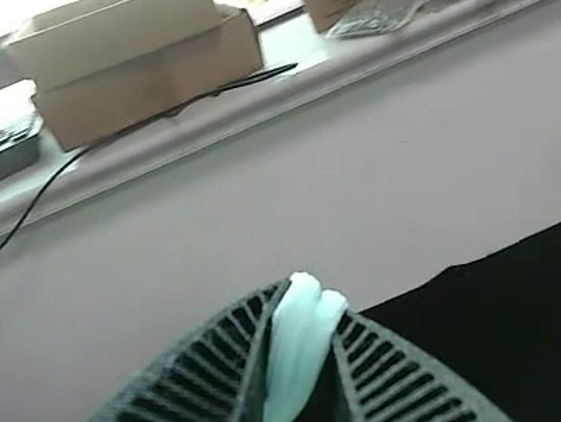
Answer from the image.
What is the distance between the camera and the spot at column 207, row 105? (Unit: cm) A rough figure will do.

That's 53 cm.

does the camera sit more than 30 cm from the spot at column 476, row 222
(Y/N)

Y.

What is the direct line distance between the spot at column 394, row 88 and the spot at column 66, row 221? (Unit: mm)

I get 295 mm.

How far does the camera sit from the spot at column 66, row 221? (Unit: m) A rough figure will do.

Around 0.52 m.

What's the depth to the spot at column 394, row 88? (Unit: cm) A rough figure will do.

55 cm from the camera.

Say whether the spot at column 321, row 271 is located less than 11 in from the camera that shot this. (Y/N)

N.

